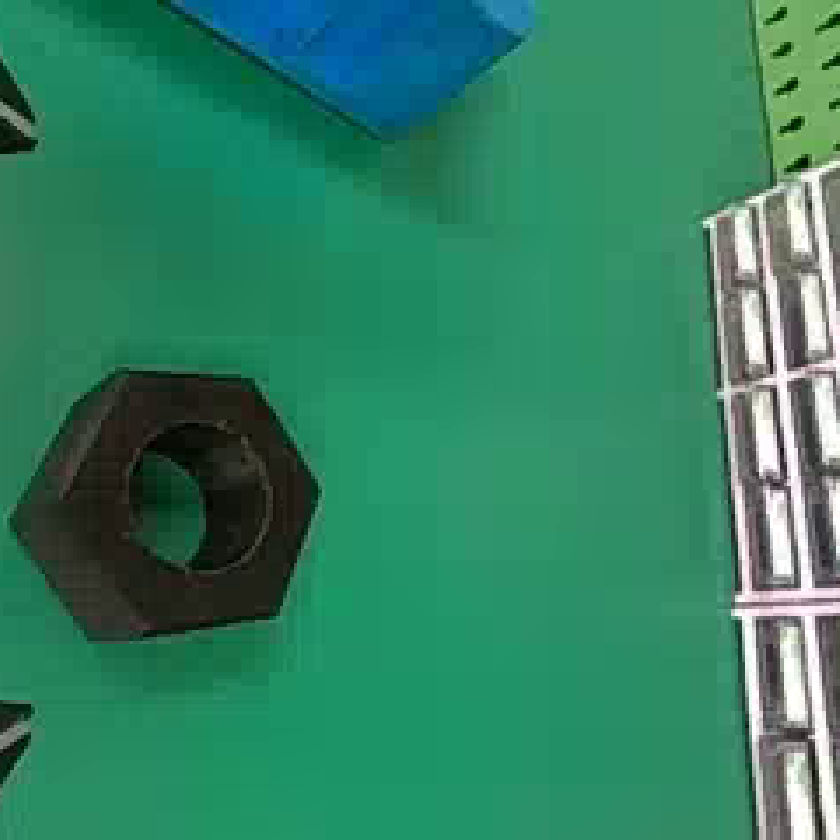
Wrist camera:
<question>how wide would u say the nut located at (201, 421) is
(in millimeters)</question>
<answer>96 millimeters</answer>
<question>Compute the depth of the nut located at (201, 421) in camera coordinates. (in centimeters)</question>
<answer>25.6 centimeters</answer>
